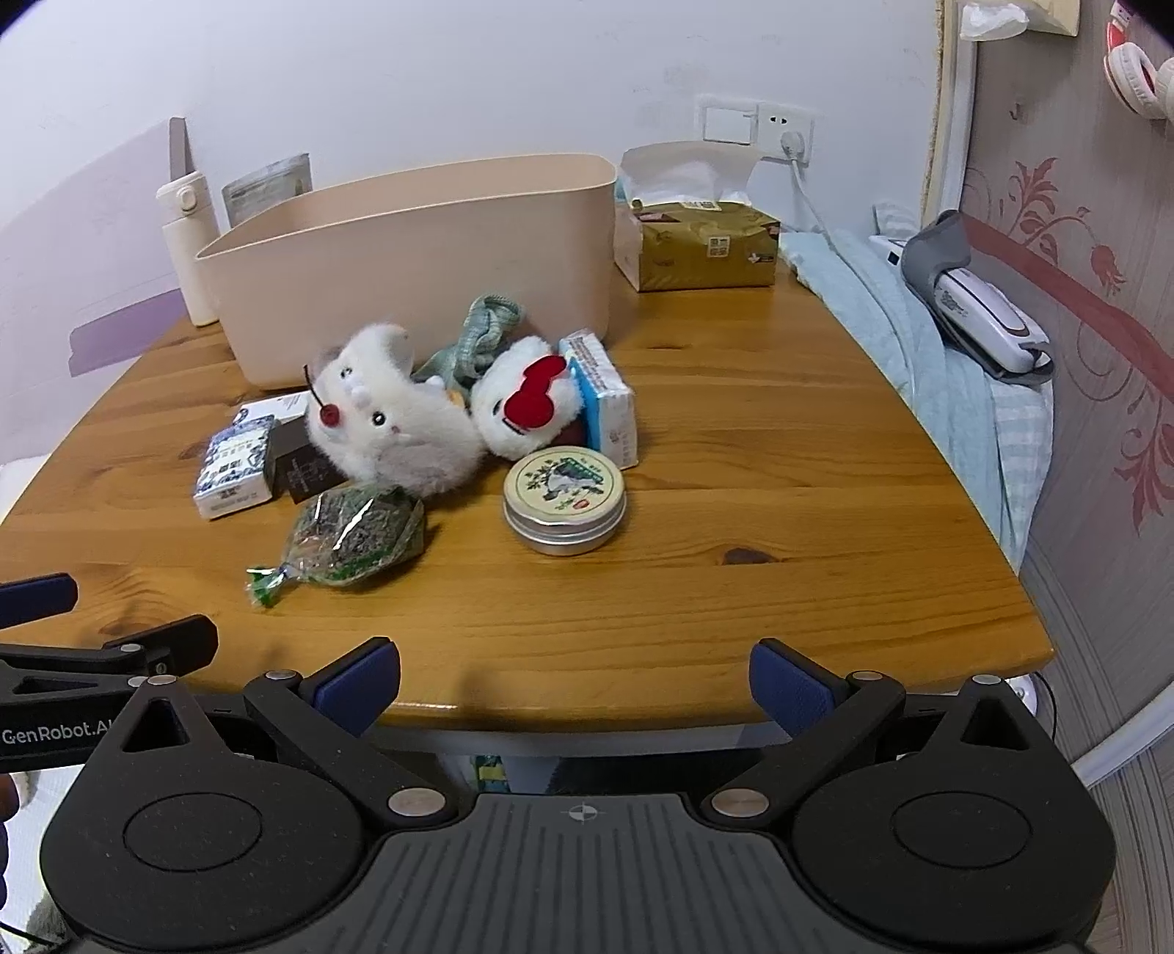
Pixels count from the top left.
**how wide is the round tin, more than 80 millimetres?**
nope

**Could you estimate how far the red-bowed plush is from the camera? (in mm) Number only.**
237

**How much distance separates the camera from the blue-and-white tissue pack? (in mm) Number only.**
242

